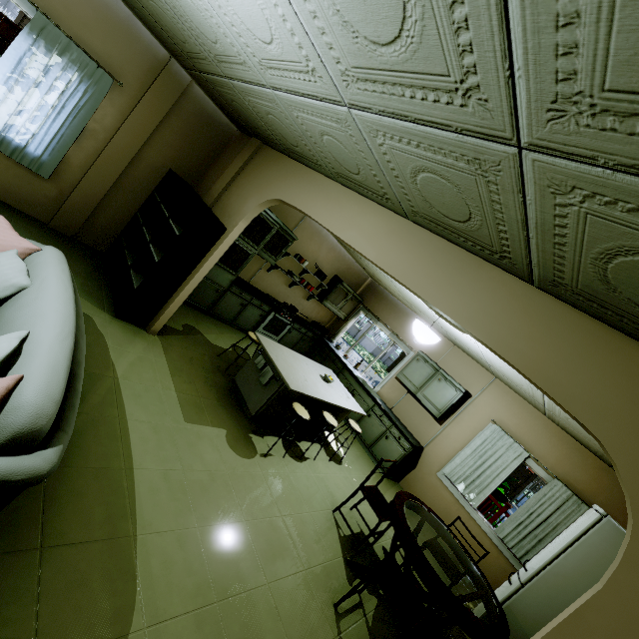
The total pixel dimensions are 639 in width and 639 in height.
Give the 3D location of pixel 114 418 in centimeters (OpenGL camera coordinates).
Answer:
(-172, -83, -268)

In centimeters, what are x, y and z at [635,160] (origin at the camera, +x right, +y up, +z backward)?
(79, 40, -80)

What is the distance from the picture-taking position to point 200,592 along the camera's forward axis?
6.85ft

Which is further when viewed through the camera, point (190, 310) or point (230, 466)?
point (190, 310)

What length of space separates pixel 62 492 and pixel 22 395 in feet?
3.40

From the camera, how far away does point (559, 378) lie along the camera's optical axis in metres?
1.57

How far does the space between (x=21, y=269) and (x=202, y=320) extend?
3656 millimetres

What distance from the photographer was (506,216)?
4.66 ft

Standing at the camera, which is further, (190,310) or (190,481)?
(190,310)

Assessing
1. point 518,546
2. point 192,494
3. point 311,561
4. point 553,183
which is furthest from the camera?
point 518,546

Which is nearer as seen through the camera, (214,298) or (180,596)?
(180,596)

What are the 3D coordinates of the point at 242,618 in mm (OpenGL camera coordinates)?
(-520, -2011, -2148)

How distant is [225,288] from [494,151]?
5328 mm

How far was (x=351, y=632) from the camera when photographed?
270 centimetres

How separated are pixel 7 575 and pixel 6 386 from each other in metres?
0.99

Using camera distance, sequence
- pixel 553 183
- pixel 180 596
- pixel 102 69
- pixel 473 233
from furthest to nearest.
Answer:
pixel 102 69
pixel 180 596
pixel 473 233
pixel 553 183

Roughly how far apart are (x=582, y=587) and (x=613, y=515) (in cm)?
163

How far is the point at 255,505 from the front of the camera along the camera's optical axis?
305cm

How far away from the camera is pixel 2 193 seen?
159 inches

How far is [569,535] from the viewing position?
3.87 meters

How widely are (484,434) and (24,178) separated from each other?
799 centimetres

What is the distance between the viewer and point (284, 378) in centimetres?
392

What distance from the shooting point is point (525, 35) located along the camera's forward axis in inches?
29.6
